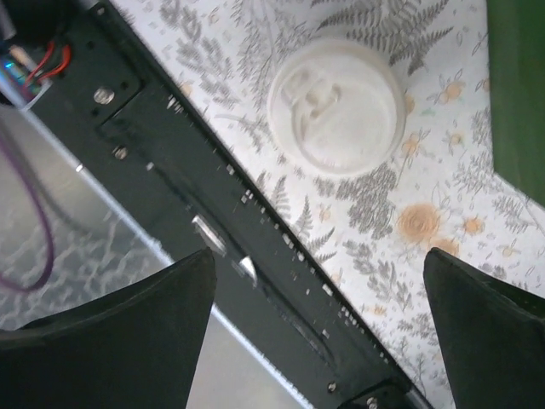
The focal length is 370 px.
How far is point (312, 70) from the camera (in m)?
0.22
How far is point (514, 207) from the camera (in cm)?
35.4
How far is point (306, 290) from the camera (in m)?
0.40
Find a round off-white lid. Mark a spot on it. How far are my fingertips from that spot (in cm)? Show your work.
Where the fingertips would meet: pixel (319, 254), depth ≈ 14.9 cm
Round off-white lid: pixel (336, 102), depth ≈ 22.8 cm
Forward = object depth - fingertip depth = 22.8 - 14.9 = 7.9 cm
Right of the fingertips ≈ 1.0 cm
Down from the fingertips ≈ -8.4 cm
Total distance = √(forward² + right² + down²) = √(7.9² + 1.0² + (-8.4)²) = 11.6 cm
